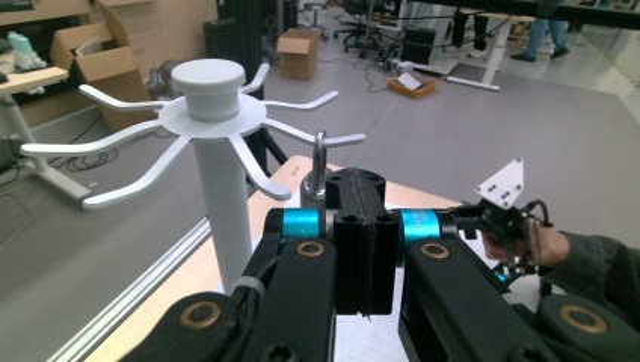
Question: Looking at this photo, would you say point 530,128 is nearer to the camera than point 70,56? True or false?
Answer: False.

Question: Looking at this photo, would you say point 526,76 is nearer to the camera than point 62,101? True or false?
Answer: False.

Question: Looking at this photo, would you say point 443,199 is nearer to the camera than point 147,59? True or false?
Answer: True.

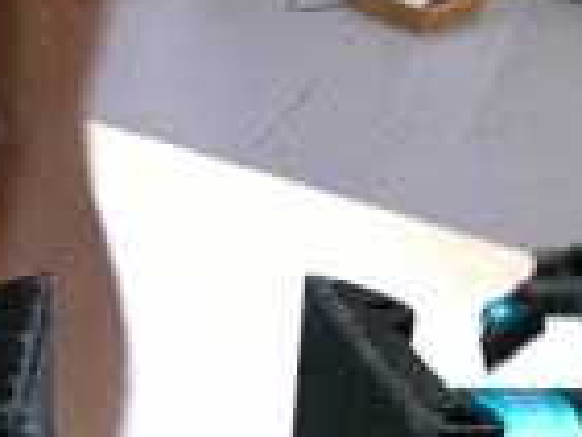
Question: Looking at this photo, would you say point 451,84 is nearer to the camera than point 456,249? True or false?
Answer: False.

Question: Looking at this photo, would you say point 340,158 is nearer to the camera than point 191,47? True or false?
Answer: True.

Question: Looking at this photo, would you say point 233,397 is nearer to the camera than point 158,249? True or false?
Answer: True.

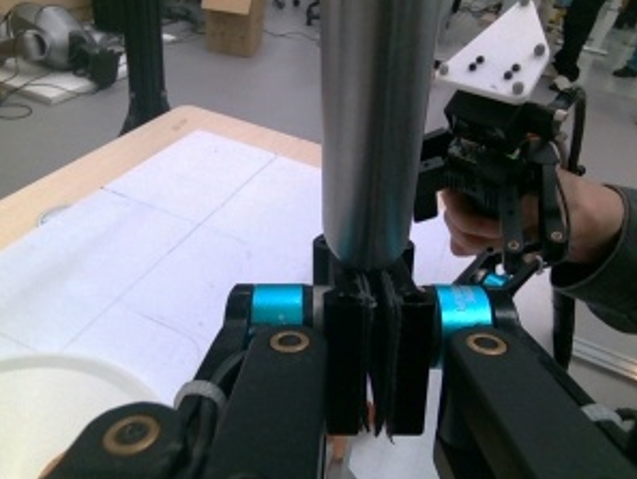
Question: Looking at this photo, would you say point 22,80 is nearer to the camera than point 618,127? True or false?
Answer: True.

Question: Looking at this photo, would you say point 213,276 is nearer to the camera than point 228,192? True or false?
Answer: True.

Question: Looking at this photo, would you say point 168,271 is nearer to the camera than point 198,129? True or false?
Answer: True.

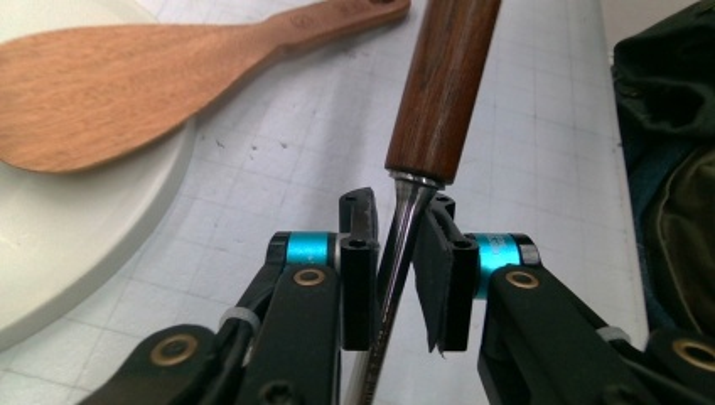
Question: Looking at this photo, would you say point 63,287 is nearer to the camera than point 240,112? True or false?
Answer: True.

Question: Looking at this photo, would you say point 85,377 is nearer to the camera than point 166,199? True or false?
Answer: True.

Question: Looking at this photo, would you say point 44,172 is nearer to the camera than point 58,58? True or false?
Answer: True.

